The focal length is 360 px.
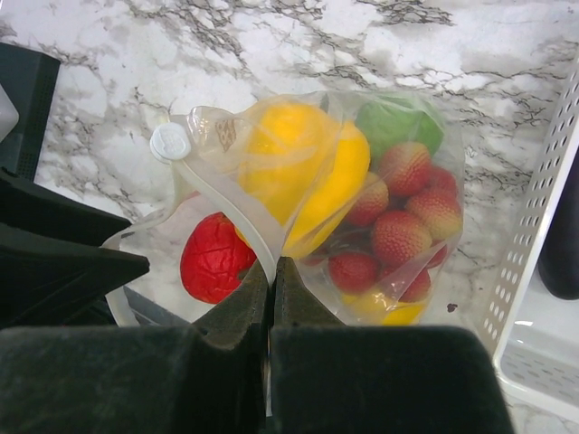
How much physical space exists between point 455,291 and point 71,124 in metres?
0.474

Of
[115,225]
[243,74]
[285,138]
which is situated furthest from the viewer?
[243,74]

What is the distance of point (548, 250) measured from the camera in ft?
0.874

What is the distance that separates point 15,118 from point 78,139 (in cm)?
7.4

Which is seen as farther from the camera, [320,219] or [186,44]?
[186,44]

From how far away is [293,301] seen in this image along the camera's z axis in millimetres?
94

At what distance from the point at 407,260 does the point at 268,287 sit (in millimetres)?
151

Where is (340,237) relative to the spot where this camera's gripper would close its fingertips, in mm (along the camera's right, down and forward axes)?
(38, -8, 90)

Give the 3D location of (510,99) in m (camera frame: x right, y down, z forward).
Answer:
(0.190, -0.104, 0.305)

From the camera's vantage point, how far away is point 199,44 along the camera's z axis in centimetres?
38.6

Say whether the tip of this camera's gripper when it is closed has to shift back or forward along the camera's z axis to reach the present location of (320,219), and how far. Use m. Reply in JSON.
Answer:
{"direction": "forward", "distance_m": 0.051}

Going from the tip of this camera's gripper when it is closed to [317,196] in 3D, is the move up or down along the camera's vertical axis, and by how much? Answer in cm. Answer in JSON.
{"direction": "up", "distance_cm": 3.2}

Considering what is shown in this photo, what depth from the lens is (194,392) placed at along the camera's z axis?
0.129 feet

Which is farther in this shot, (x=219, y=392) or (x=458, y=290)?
(x=458, y=290)

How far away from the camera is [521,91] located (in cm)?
30.3

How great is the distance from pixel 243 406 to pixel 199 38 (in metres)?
0.410

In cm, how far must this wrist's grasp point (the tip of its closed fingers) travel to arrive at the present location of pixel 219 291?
10.2

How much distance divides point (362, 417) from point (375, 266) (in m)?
0.217

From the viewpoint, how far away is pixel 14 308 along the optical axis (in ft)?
0.587

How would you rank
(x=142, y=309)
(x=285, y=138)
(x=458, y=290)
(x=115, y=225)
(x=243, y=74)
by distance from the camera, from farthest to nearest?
1. (x=142, y=309)
2. (x=243, y=74)
3. (x=458, y=290)
4. (x=115, y=225)
5. (x=285, y=138)

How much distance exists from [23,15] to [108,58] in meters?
0.151

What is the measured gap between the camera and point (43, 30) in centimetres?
44.6

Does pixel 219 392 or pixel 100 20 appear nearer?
pixel 219 392

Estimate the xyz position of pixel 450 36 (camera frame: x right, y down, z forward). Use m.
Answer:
(0.144, -0.166, 0.318)

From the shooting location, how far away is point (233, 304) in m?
0.093

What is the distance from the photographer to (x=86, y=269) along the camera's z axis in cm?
19.6

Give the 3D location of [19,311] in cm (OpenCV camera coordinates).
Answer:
(-14.2, 4.8, 18.2)
